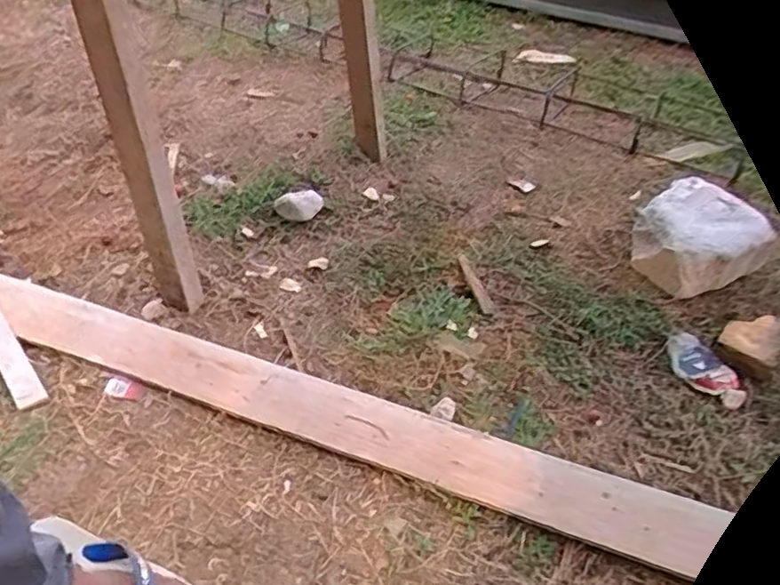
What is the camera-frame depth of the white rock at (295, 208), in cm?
118.5
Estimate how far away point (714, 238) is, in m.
1.022
